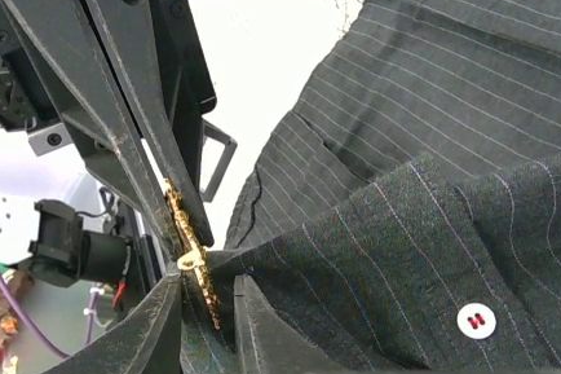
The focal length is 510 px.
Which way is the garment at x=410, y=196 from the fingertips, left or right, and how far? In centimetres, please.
right by 6.9

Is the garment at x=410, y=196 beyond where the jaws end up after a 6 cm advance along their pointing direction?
no

